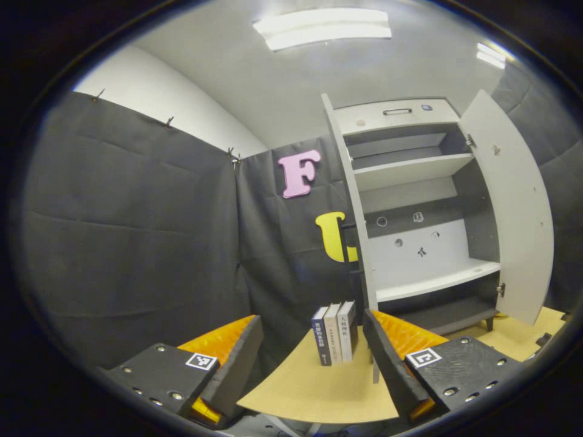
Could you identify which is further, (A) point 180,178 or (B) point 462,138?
(A) point 180,178

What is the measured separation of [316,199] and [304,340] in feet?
3.107

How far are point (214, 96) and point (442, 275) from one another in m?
2.712

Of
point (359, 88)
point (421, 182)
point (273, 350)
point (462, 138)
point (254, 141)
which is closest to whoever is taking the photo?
point (462, 138)

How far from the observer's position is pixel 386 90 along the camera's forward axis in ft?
5.145

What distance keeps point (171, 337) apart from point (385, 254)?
106.8 cm

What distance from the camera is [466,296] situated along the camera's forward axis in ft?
1.911

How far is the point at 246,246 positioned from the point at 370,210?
31.24 inches

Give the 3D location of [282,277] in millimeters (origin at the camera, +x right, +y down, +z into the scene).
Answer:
(-63, 410, 1151)

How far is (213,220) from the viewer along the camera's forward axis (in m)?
1.051

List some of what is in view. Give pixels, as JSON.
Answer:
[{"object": "bench", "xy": [310, 388]}]

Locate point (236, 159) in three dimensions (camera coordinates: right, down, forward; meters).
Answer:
(-0.437, -0.523, 1.420)

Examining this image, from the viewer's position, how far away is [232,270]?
1072 mm

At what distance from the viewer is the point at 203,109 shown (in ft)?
4.900

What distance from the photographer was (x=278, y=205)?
4.115 feet

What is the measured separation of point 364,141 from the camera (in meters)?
0.698

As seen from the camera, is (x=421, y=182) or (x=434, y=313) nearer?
(x=434, y=313)

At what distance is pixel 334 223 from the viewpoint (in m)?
1.110
